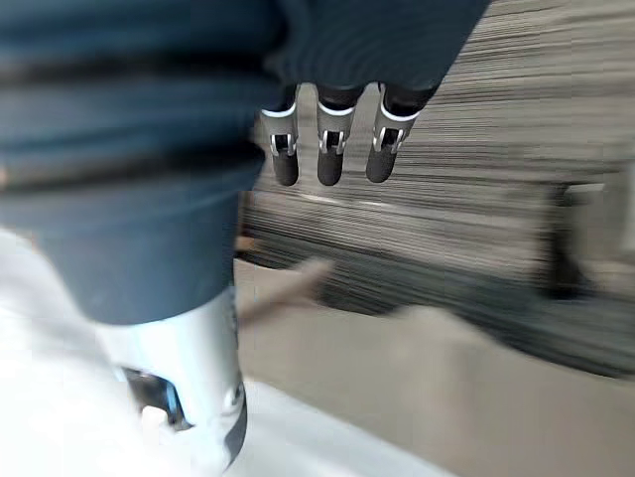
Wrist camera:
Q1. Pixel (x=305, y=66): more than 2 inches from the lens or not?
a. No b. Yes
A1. b

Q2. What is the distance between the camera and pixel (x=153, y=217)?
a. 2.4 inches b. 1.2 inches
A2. a

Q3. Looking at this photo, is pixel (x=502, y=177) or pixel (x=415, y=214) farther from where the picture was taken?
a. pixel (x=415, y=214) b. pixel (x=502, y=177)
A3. a

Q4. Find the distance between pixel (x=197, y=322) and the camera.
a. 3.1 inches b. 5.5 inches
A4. a

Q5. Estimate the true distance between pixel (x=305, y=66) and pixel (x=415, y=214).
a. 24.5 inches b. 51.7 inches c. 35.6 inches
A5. a

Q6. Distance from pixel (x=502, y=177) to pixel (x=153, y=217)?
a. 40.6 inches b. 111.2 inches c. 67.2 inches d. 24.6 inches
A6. d

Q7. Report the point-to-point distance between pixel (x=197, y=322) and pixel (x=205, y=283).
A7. 0.4 inches.

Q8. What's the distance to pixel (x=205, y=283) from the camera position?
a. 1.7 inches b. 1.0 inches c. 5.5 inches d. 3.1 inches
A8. d

